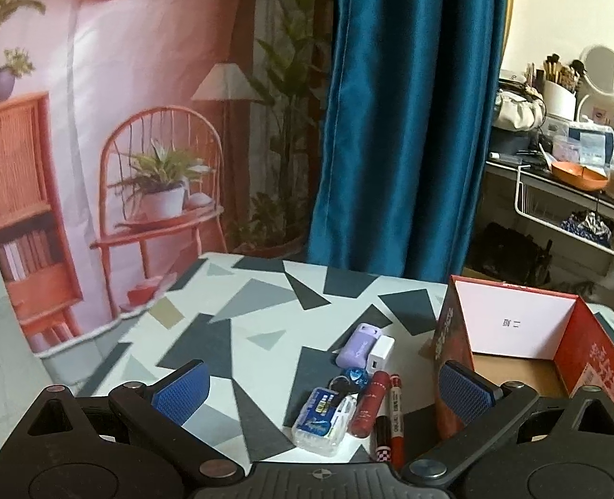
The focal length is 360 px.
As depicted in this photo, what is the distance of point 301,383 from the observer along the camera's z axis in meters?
0.43

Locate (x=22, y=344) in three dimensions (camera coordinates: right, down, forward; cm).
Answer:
(-80.3, 24.2, 73.5)

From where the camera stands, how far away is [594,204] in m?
0.63

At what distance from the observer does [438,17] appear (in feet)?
1.64

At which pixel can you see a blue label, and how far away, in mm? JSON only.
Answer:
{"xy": [323, 417], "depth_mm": 354}

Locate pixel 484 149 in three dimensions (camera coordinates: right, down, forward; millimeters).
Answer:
(415, -244, 749)

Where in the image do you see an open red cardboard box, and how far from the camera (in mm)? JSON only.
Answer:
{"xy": [606, 362], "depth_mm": 315}

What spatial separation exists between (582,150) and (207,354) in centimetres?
108.1

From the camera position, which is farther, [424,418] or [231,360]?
[231,360]

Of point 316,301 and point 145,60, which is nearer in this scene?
point 316,301

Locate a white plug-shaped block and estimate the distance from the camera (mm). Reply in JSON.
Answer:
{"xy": [381, 353], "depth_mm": 449}

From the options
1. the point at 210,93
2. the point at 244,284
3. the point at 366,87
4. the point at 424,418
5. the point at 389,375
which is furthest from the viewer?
the point at 210,93

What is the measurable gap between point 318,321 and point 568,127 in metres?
0.90

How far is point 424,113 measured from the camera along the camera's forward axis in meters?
0.59

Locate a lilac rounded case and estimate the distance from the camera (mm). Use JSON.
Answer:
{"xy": [357, 346], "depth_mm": 474}

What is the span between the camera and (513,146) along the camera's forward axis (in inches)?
32.54

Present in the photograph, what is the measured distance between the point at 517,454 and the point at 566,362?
1.692 feet

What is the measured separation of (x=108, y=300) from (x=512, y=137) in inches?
48.50

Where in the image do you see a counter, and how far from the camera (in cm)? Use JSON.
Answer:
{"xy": [254, 320], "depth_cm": 55.5}

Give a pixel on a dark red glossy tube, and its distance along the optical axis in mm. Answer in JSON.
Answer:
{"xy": [371, 403], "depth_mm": 382}

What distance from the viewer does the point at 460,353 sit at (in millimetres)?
335

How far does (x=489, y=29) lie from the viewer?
1.965ft

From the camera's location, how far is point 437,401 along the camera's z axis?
1.308 feet
